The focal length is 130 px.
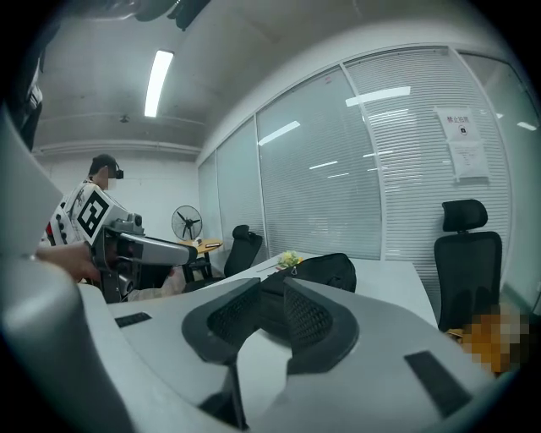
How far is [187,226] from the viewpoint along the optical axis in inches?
92.52

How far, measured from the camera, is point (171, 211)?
2430mm

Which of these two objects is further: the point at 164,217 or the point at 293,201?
the point at 164,217

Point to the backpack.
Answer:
(326,269)

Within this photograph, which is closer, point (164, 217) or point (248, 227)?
point (248, 227)

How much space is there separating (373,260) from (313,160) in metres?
0.870

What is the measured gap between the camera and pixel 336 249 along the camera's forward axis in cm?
89.7

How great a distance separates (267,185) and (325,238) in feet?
2.546

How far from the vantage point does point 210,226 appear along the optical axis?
247.4 cm

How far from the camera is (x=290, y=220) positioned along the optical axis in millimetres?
1173

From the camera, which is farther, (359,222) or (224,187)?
(224,187)

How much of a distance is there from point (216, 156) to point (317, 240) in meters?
2.138

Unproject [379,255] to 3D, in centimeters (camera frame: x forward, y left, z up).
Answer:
(68.5, -72.6, -27.4)

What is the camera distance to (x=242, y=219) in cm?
167.3

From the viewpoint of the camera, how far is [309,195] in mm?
1023

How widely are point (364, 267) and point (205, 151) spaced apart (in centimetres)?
312.5

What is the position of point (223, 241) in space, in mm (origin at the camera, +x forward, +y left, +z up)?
(2116, 822, -460)

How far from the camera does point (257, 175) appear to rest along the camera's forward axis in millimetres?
1410
